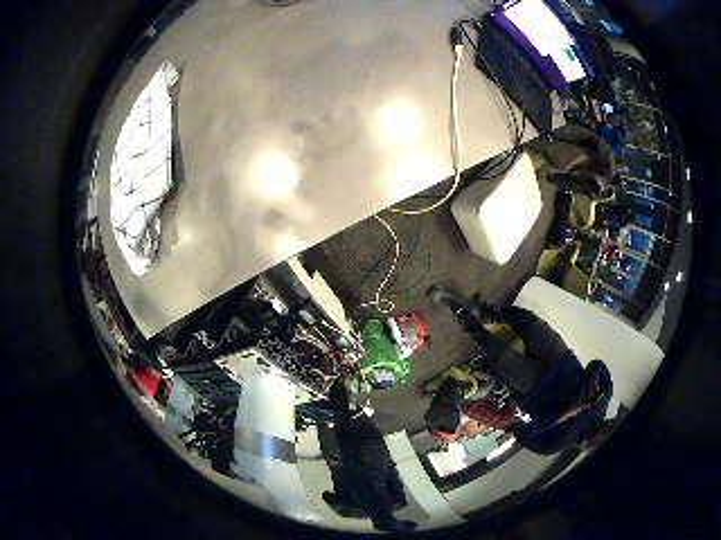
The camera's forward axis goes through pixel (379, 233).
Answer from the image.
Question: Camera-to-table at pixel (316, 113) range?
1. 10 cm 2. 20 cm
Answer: 2

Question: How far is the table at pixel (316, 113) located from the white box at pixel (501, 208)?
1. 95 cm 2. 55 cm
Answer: 1

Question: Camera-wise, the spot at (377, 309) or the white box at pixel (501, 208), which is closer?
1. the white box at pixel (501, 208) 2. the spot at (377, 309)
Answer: 1

